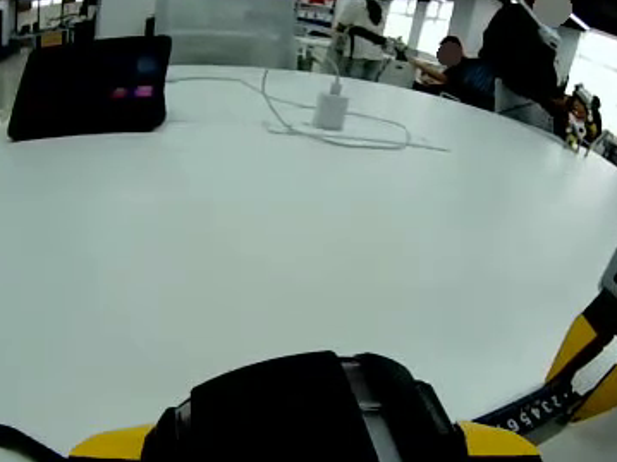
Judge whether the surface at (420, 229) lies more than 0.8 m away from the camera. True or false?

false

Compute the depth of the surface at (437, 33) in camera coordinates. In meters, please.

Around 5.552 m.

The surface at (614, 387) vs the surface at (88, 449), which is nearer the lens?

That's the surface at (88, 449).

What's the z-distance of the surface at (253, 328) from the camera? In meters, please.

It's about 0.199 m away.

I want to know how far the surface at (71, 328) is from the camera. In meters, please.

It's roughly 0.170 m from the lens.

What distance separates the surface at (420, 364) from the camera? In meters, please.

It's 0.194 m away.

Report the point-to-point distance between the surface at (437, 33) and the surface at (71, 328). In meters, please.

Estimated: 6.928 m.

